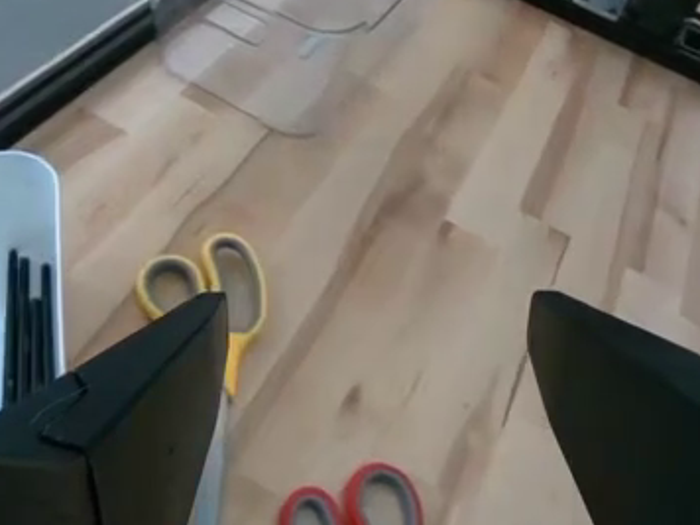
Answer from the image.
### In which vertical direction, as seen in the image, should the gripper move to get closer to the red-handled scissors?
down

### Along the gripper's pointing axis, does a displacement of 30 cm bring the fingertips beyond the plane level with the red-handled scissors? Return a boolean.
True

